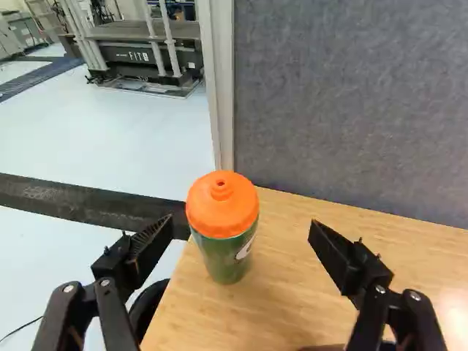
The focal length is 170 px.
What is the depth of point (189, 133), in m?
1.776
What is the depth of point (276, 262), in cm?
31.9
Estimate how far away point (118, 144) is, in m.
1.657
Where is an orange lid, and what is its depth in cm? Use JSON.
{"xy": [221, 208], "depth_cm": 15.4}
